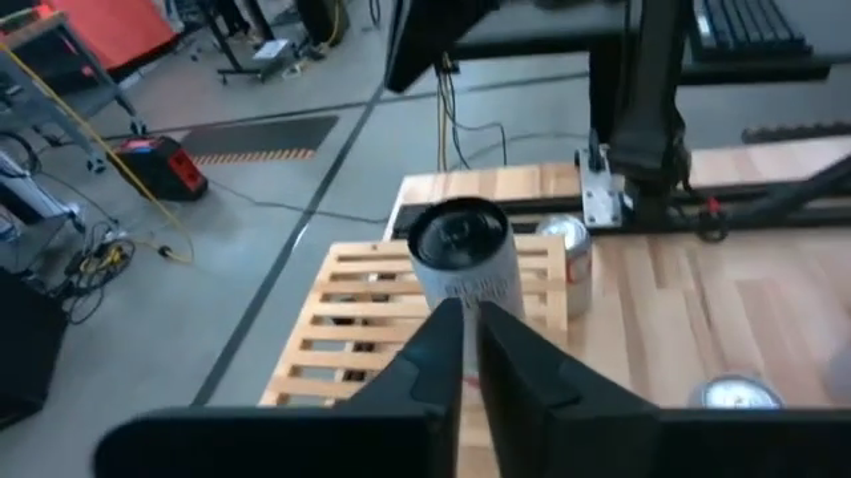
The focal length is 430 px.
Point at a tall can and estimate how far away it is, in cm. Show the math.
Pixel: (462, 250)
Endpoints: (428, 305), (517, 266)
Apparent size = √((517 - 428)² + (305 - 266)²) = 97 px
Actual size ≈ 5.0 cm
Distance = focal length · actual size / apparent size = 430 · 5.0 / 97 = 22.2 cm
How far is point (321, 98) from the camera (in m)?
3.365
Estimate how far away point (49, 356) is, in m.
1.979
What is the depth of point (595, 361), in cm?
48.9
